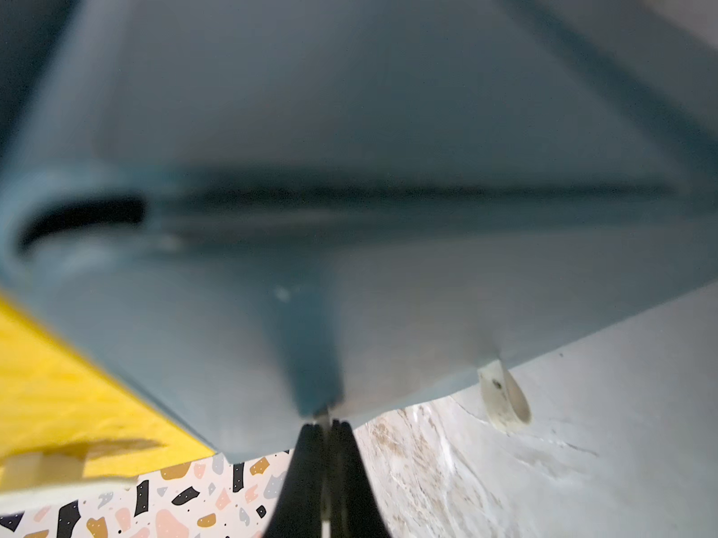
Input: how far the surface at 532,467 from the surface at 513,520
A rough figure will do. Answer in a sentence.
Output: Measured point to point, the surface at 532,467 and the surface at 513,520 are 4 centimeters apart.
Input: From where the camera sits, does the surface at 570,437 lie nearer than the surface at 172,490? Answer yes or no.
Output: Yes
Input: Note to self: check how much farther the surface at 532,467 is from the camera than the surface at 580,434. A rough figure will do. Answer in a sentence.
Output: Along the optical axis, the surface at 532,467 lies beyond the surface at 580,434 by 2 centimeters.
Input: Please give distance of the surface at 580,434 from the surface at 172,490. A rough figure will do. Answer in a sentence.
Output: distance from the surface at 580,434 to the surface at 172,490 is roughly 74 centimeters
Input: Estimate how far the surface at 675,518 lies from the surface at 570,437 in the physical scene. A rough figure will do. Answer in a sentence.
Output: The actual distance between the surface at 570,437 and the surface at 675,518 is close to 3 centimeters.
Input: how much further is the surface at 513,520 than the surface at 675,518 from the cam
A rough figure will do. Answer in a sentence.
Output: The surface at 513,520 is farther from the camera than the surface at 675,518 by 6 centimeters.
